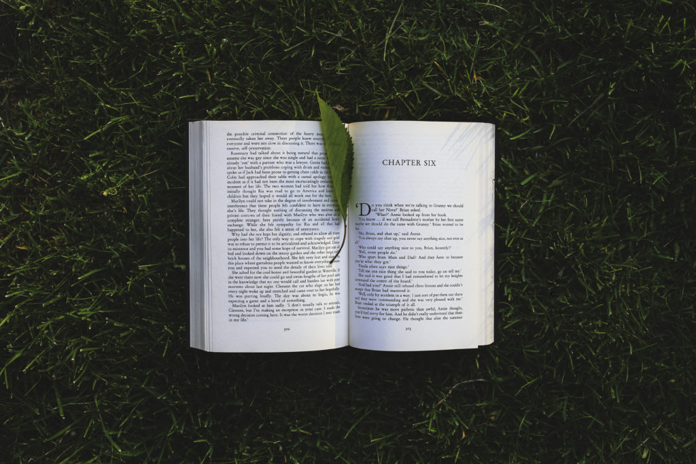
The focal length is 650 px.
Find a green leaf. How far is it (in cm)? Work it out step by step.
Location: (338, 160)
Endpoints: (318, 96), (340, 252)
Size in the image = √((340 − 318)² + (252 − 96)²) = 158 px
True size ≈ 13.0 cm
Depth = focal length × true size / size in the image = 650 × 13.0 / 158 = 53.5 cm
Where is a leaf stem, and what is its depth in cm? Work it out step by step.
Location: (342, 242)
Endpoints: (330, 263), (345, 220)
Size in the image = √((345 − 330)² + (263 − 220)²) = 46 px
True size ≈ 3.9 cm
Depth = focal length × true size / size in the image = 650 × 3.9 / 46 = 55.1 cm
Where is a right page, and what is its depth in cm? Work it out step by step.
Location: (421, 236)
Endpoints: (419, 348), (425, 123)
Size in the image = √((425 − 419)² + (348 − 123)²) = 225 px
True size ≈ 19.0 cm
Depth = focal length × true size / size in the image = 650 × 19.0 / 225 = 54.9 cm
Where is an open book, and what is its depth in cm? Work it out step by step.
Location: (302, 232)
Endpoints: (192, 238), (492, 238)
Size in the image = 492 − 192 = 300 px
True size ≈ 25.3 cm
Depth = focal length × true size / size in the image = 650 × 25.3 / 300 = 54.8 cm
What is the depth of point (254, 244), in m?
0.54
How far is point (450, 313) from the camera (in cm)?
54.9
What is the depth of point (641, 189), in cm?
57.7
